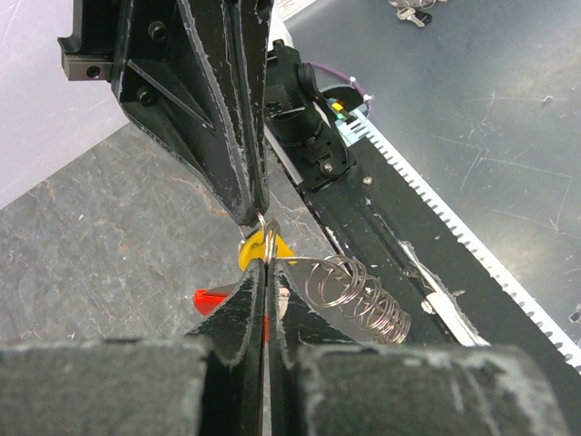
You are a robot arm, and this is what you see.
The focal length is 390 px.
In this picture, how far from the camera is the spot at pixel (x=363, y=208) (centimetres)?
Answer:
47.8 centimetres, roughly.
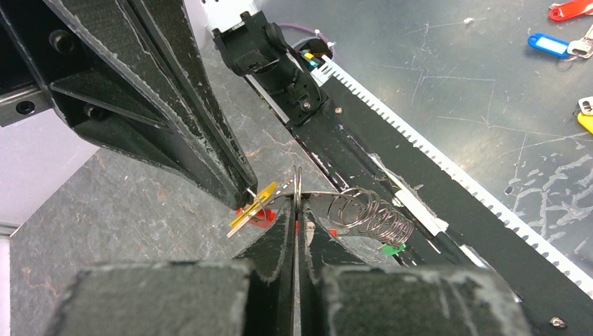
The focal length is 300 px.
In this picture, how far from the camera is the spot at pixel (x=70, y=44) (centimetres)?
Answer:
10.8 centimetres, roughly.
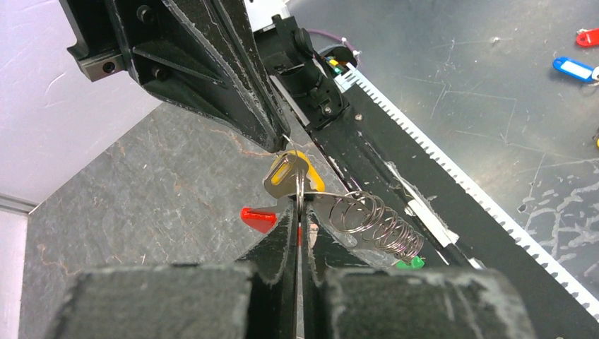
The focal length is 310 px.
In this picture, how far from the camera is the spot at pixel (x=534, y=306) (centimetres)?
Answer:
30.4 centimetres, roughly.
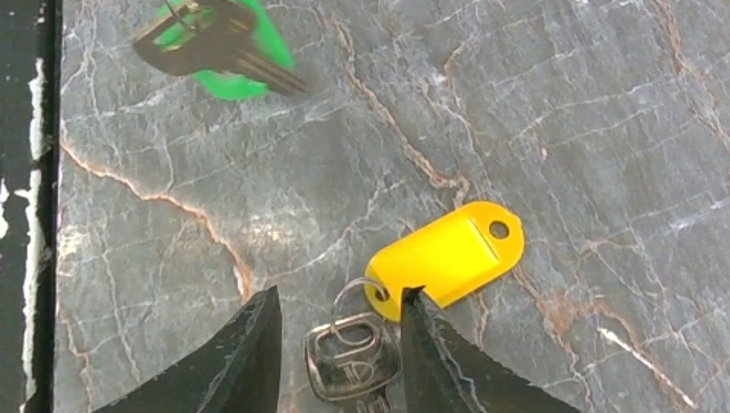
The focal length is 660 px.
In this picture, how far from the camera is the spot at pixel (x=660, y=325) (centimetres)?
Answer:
19.0 centimetres, roughly.
